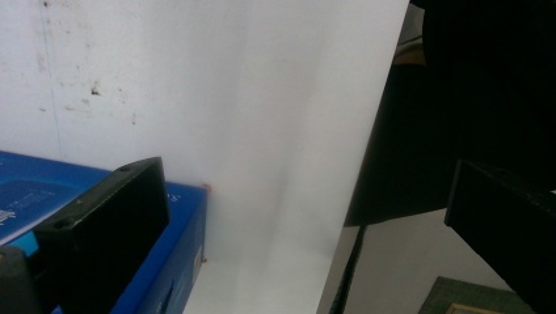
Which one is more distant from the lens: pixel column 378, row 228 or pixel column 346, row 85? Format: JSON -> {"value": "pixel column 378, row 228"}
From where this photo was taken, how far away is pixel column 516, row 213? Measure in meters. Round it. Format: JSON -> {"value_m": 0.07}
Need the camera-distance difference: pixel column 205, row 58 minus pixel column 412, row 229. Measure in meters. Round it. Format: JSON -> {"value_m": -0.80}
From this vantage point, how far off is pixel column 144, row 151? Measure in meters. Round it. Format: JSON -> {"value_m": 0.28}
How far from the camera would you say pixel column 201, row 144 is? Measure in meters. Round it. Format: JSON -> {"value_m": 0.27}
